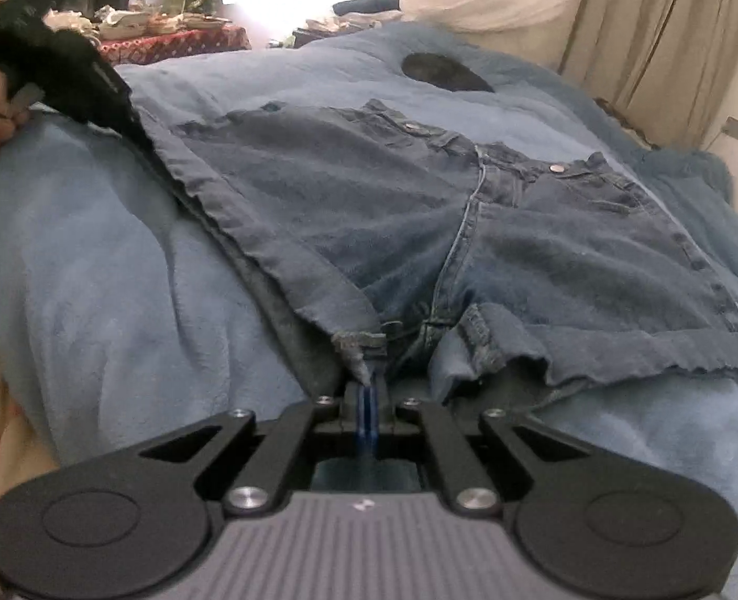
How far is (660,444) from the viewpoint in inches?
5.78

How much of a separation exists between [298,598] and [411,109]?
64.8 centimetres

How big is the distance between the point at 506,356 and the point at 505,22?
6.616ft

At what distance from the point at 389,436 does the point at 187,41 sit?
164.6cm

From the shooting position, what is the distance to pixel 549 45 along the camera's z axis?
4.827 ft

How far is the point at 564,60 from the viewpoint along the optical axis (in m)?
1.503

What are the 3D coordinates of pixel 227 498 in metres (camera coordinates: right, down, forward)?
(-0.024, 0.034, 0.058)

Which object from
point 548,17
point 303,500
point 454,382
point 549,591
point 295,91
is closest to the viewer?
point 549,591

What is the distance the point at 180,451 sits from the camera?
0.074m

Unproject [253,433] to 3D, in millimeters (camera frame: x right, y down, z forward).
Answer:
(-27, 31, 85)

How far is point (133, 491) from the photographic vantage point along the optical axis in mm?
54

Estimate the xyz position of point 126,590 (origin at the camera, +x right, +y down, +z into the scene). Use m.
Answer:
(-0.032, 0.038, 0.033)

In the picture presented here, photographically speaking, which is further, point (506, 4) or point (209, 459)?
point (506, 4)

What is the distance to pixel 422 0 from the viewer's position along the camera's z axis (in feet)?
5.193

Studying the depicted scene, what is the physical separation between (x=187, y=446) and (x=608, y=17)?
2217 millimetres

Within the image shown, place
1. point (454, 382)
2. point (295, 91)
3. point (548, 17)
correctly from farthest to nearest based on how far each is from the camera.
point (548, 17) → point (295, 91) → point (454, 382)

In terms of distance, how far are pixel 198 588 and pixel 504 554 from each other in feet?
0.140

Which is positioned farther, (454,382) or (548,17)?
(548,17)

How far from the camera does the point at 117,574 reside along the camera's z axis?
0.115 ft

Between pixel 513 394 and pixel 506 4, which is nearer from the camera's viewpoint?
pixel 513 394

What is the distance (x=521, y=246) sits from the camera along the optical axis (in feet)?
0.749

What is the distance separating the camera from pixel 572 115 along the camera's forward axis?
1065mm

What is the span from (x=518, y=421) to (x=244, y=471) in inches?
2.38
